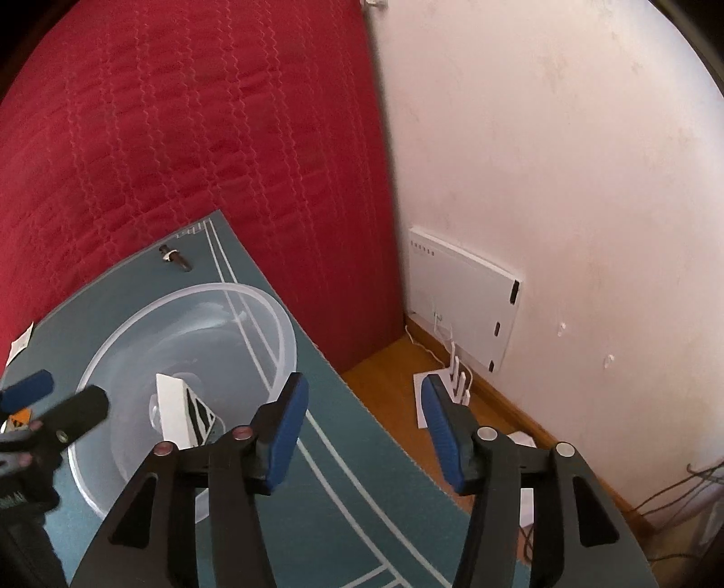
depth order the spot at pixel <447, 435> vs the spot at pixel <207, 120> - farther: the spot at pixel <207, 120>
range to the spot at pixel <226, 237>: 424 millimeters
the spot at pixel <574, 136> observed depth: 313 millimeters
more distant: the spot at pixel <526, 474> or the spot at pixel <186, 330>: the spot at pixel <186, 330>
